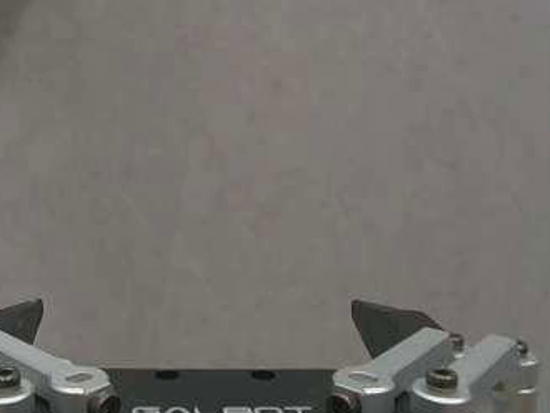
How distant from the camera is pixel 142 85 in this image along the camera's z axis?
607 millimetres

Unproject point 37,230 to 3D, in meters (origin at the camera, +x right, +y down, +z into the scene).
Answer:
(-0.222, 0.023, 0.588)

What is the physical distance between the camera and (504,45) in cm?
75.8

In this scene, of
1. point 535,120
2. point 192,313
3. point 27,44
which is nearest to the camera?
point 27,44

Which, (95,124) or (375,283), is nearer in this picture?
(95,124)

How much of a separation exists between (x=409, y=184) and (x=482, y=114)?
11.7cm

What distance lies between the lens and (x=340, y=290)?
2.362ft

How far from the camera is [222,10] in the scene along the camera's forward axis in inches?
24.72

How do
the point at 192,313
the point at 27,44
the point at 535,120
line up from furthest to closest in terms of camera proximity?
the point at 535,120 → the point at 192,313 → the point at 27,44

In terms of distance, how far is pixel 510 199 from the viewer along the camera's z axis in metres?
0.786

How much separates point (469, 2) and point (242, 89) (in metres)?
0.277

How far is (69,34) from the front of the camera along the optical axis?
22.58 inches

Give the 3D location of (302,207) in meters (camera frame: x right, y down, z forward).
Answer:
(0.026, 0.000, 0.690)

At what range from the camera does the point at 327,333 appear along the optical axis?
2.367 feet

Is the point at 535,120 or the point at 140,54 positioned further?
the point at 535,120

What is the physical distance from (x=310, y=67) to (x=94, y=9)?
227 millimetres

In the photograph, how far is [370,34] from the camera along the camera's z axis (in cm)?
69.3

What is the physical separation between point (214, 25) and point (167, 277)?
253 millimetres

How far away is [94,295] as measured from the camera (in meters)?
0.619

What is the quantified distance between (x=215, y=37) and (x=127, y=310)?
283 mm

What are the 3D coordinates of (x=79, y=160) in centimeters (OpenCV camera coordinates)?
(-18.4, -4.3, 59.4)

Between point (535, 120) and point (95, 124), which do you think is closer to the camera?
point (95, 124)

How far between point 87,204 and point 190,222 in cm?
10.5
